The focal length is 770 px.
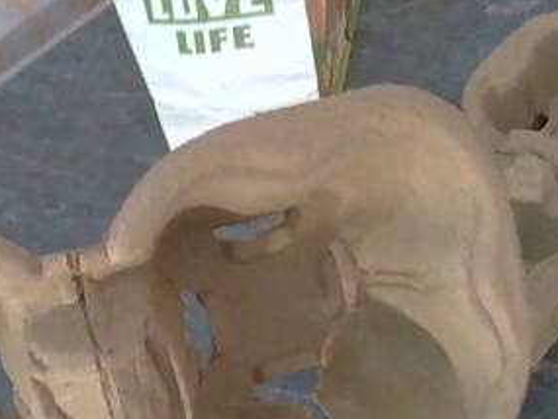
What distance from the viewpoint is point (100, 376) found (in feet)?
0.511

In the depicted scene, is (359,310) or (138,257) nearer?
(138,257)

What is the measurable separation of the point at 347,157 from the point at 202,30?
0.272 m

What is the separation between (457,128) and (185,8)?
273 millimetres

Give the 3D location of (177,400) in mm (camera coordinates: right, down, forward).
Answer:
(-23, 43, 167)

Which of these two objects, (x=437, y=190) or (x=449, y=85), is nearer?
(x=437, y=190)

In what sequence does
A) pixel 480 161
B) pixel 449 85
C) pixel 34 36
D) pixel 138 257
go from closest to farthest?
pixel 138 257
pixel 480 161
pixel 449 85
pixel 34 36

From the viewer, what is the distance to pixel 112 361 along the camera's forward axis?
157 mm

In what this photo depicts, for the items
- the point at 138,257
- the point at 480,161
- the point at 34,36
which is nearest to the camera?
the point at 138,257

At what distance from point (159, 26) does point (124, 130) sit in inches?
5.22

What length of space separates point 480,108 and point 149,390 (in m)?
0.291

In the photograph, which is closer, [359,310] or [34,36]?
[359,310]

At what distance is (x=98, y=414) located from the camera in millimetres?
157

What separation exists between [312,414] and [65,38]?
518 mm

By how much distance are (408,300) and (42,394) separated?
0.100 m

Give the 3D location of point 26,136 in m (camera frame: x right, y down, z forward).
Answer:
(-0.193, -0.056, 0.571)

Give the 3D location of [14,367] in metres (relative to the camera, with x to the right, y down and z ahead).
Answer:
(-0.058, 0.034, 0.160)

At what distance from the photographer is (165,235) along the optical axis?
0.590ft

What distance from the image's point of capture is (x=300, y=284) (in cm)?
21.4

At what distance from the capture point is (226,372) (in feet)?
0.661

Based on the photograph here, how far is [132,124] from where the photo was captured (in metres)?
0.560

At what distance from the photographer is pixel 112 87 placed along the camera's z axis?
59.1 centimetres

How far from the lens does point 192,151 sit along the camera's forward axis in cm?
16.4
